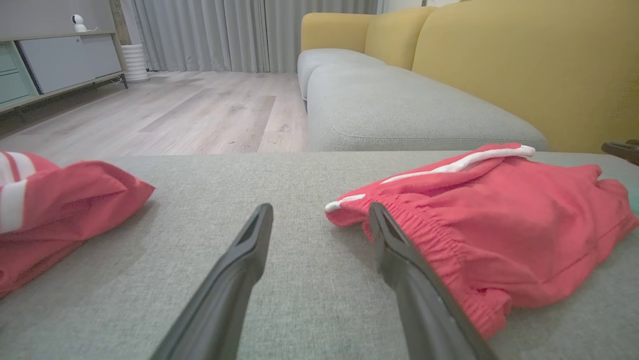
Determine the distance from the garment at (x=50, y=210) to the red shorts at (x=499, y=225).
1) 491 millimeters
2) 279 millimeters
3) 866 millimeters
2)

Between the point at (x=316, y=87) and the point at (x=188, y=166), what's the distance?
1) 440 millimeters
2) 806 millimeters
2)

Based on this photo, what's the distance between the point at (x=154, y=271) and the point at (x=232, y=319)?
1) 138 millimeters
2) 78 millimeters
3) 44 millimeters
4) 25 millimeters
1)

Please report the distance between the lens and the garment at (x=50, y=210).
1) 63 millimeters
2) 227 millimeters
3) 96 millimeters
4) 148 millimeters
4)

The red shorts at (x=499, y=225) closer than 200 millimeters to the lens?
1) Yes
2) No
1)

